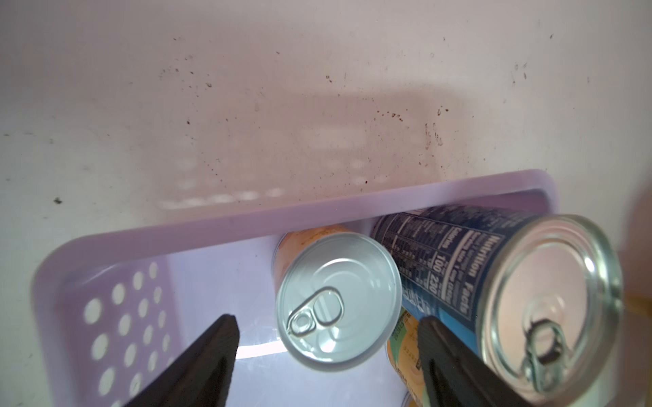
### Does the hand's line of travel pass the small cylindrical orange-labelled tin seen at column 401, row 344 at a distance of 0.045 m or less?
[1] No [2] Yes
[1] No

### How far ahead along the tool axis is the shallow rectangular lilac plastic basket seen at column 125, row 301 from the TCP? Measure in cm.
1.5 cm

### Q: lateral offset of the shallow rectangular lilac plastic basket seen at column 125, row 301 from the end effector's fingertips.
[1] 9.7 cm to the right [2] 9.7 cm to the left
[2] 9.7 cm to the left

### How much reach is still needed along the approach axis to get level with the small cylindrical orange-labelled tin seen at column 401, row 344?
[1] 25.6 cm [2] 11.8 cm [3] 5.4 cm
[3] 5.4 cm

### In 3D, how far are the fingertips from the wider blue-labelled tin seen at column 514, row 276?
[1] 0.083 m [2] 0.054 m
[1] 0.083 m

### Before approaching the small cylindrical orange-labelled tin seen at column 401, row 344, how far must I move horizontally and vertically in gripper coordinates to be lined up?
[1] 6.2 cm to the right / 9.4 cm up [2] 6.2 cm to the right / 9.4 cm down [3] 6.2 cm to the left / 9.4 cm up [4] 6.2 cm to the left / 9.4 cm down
[2] 6.2 cm to the right / 9.4 cm down

